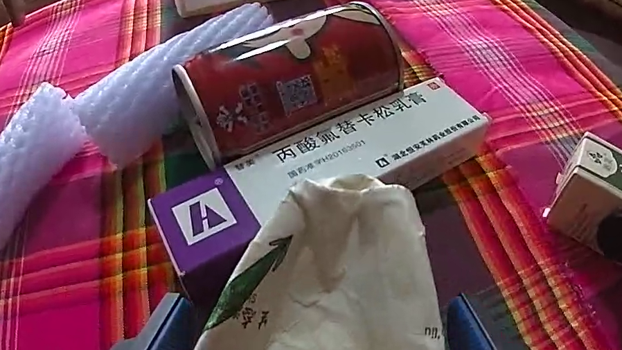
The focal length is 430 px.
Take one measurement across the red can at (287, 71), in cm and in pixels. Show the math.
Actual size ≈ 4.0 cm
Edges: (270, 31), (310, 127)
Size in pixels = √((310 − 270)² + (127 − 31)²) = 104 px
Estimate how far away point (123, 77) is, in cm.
16.5
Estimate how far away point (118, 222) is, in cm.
16.1
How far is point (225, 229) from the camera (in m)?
0.13
